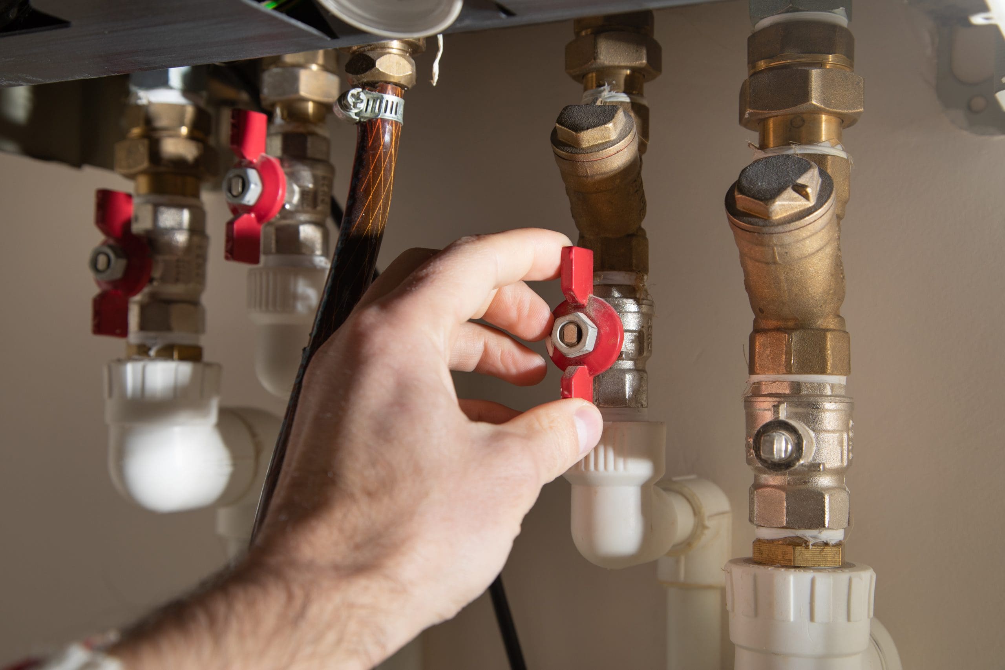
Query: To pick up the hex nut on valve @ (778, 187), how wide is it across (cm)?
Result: 2.6 centimeters.
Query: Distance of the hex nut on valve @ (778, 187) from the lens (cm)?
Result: 34.3 centimeters.
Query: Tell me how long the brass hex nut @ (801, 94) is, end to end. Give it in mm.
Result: 42 millimeters.
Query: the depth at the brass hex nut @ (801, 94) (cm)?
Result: 38.1 centimeters.
